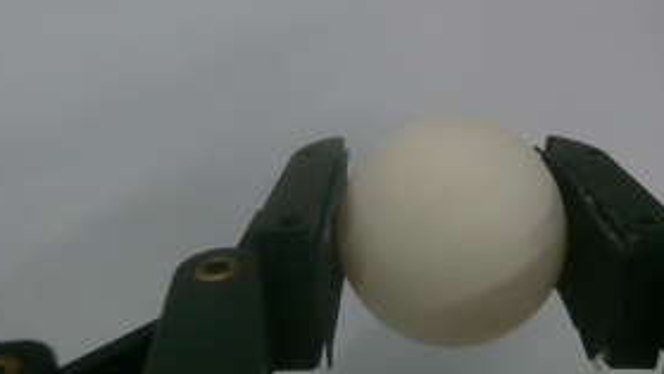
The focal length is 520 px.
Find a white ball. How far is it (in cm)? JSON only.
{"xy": [453, 217], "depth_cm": 6.9}
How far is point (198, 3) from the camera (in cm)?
21.3
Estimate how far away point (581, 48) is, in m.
0.238
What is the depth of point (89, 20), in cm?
19.9
